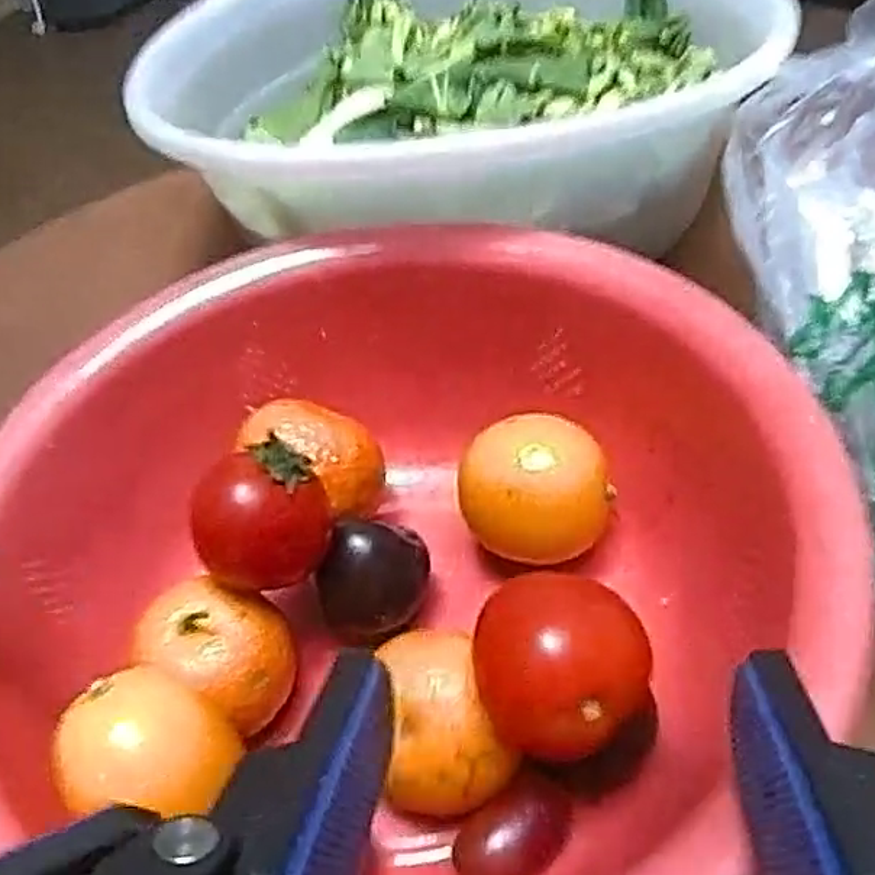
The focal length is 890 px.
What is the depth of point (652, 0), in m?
0.34
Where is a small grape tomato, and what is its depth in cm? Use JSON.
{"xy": [510, 833], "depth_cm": 16.1}
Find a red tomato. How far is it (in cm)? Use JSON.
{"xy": [559, 665], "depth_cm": 14.7}
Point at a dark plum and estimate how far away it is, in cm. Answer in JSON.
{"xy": [375, 581], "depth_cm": 19.5}
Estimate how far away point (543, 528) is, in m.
0.20
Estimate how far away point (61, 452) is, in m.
0.19
